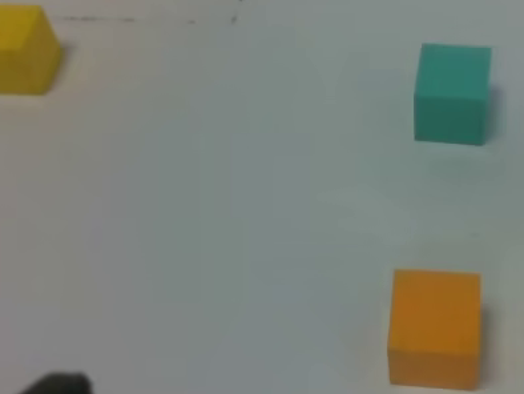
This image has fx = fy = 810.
dist the orange cube at pixel (435, 328) to the teal cube at pixel (452, 93) ... 14.3 centimeters.
the teal cube at pixel (452, 93) est. width ... 4.0 centimeters.
the orange cube at pixel (435, 328) z-depth ... 35.6 centimeters.
distance camera to the teal cube at pixel (452, 93) ... 44.1 centimeters.
